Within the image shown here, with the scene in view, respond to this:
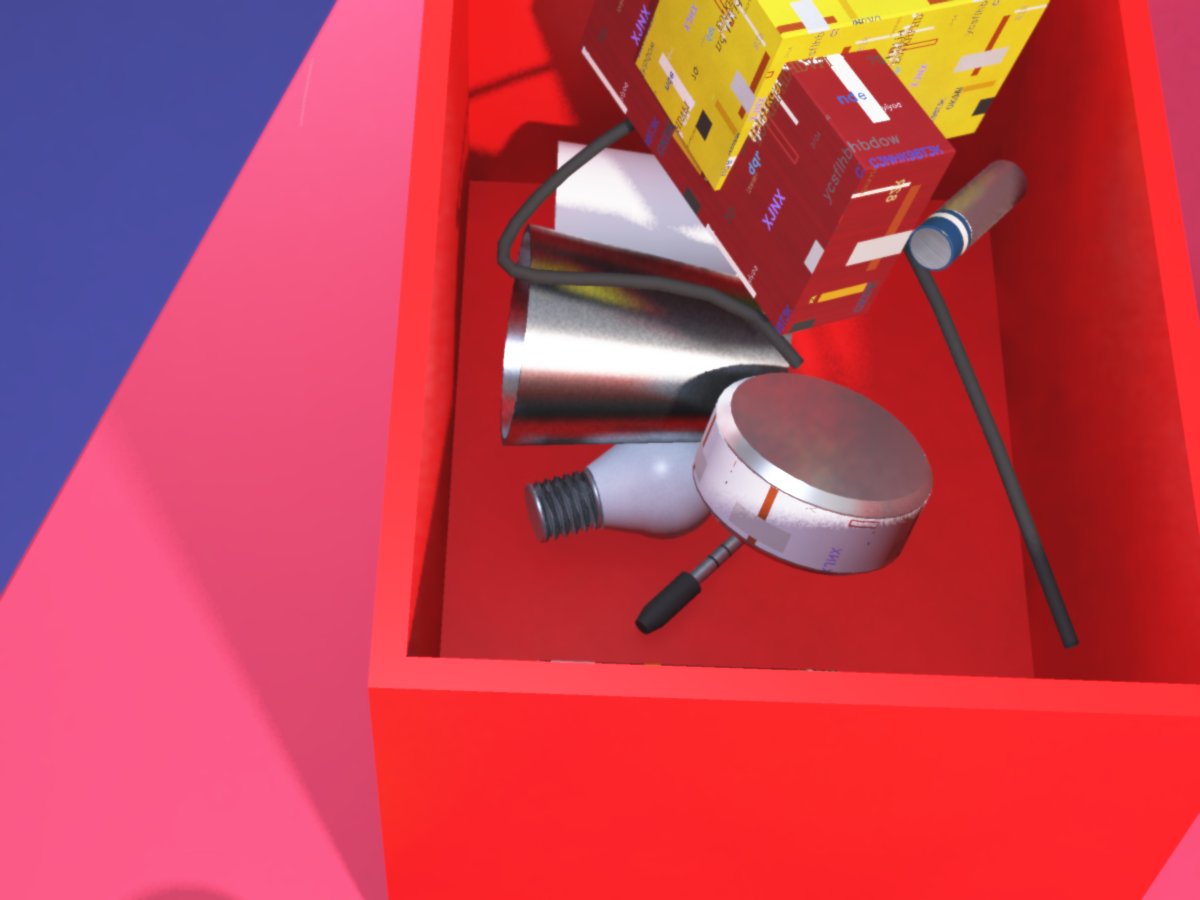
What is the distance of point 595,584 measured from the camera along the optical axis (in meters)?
0.911

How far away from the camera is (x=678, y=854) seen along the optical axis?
2.427 ft

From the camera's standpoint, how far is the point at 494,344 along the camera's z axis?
974 mm

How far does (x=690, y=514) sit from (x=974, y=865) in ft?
0.683

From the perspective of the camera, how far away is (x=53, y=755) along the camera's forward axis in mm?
863

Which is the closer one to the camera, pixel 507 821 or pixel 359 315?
pixel 507 821

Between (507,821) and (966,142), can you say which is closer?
(507,821)

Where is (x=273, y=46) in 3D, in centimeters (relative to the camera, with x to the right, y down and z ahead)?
(-30.3, -37.5, 206.5)

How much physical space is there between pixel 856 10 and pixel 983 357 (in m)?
0.257

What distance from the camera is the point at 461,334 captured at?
976 millimetres

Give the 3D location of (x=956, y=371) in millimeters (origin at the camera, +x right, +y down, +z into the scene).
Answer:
(157, -34, 977)

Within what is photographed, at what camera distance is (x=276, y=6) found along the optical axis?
2.093 meters

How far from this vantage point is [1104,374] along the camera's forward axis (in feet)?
2.636

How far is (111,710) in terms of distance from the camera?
2.867 ft

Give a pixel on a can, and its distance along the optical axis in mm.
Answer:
(811, 474), 791 mm

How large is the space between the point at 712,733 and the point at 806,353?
346 millimetres

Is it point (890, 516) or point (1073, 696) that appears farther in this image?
point (890, 516)

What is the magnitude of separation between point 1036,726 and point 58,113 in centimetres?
153.9
